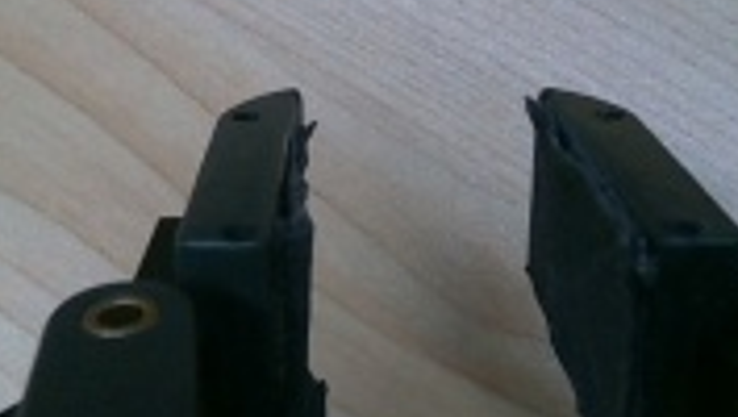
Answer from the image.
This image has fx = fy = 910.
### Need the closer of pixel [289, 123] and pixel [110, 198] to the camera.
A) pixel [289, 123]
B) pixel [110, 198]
A

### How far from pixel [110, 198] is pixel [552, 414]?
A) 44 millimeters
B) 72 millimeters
B

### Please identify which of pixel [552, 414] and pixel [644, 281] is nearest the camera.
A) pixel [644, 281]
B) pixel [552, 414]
A

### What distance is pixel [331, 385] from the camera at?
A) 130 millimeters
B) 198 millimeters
A

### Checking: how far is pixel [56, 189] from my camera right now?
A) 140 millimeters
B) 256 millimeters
A

